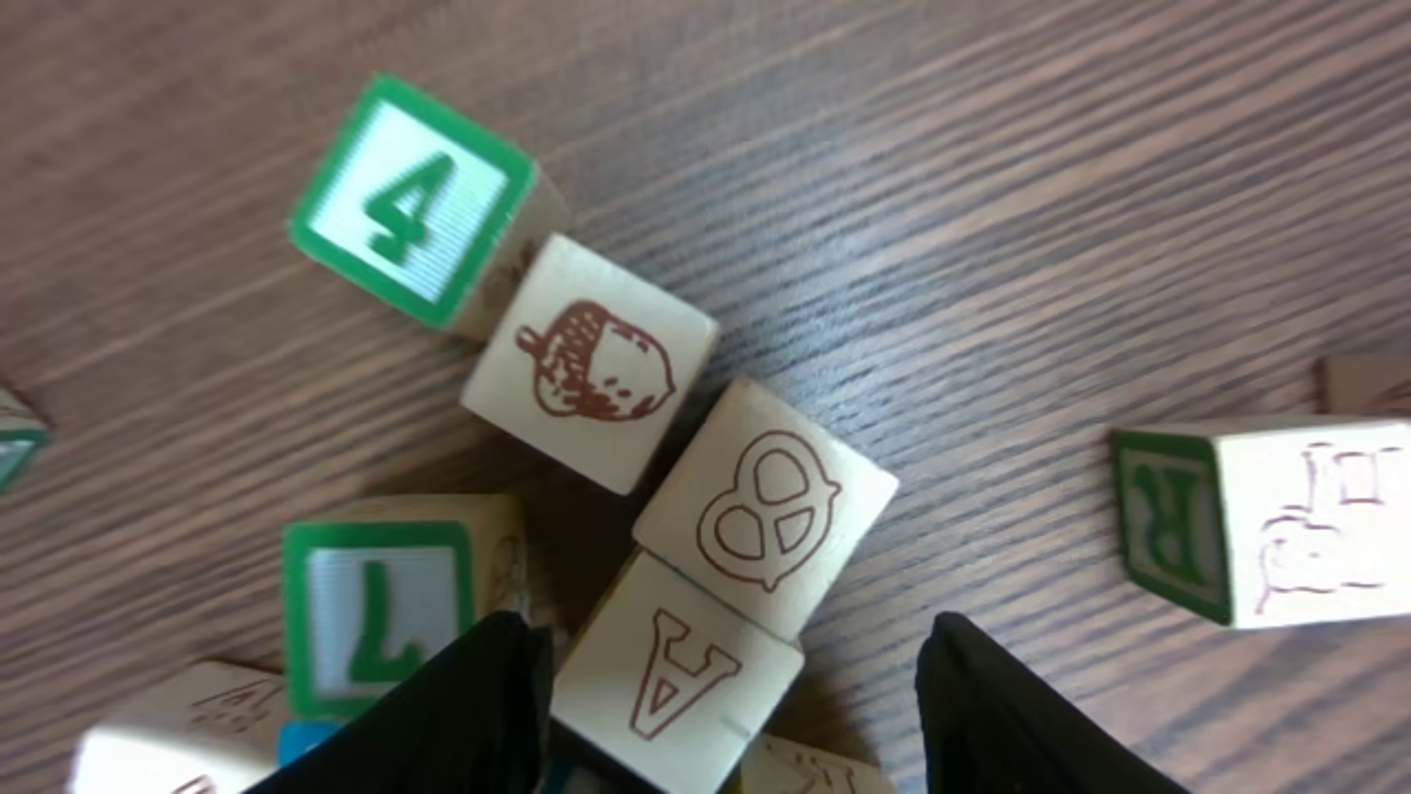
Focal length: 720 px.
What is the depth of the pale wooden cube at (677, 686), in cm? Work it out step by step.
Real size ≈ 3.0 cm
Opposite edges: (587, 628), (753, 735)
Size in pixels = √((753 − 587)² + (735 − 628)²) = 197 px
Depth = focal length × real size / size in pixels = 720 × 3.0 / 197 = 11.0 cm
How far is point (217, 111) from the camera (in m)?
0.139
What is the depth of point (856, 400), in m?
0.137
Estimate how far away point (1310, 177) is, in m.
0.136
